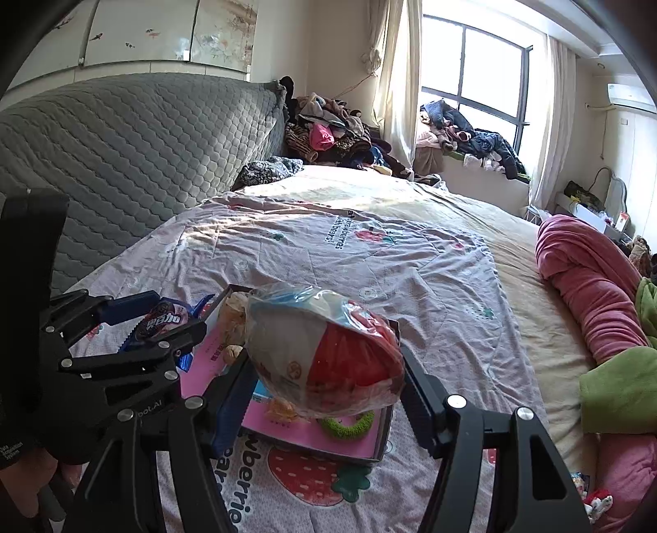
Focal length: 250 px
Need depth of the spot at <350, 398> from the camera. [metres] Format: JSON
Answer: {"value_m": 0.081}
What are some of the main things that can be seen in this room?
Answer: A bed with a padded headboard, piles of clothes, curtains, a window, a tray of items and a plastic-wrapped package.
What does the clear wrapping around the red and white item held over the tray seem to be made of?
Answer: Thin plastic
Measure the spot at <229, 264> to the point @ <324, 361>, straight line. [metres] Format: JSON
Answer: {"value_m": 0.496}
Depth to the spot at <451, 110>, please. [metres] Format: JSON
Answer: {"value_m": 2.107}
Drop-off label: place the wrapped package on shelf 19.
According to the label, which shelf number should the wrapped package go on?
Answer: Shelf 19
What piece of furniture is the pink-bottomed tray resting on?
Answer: The tray is on the bed.
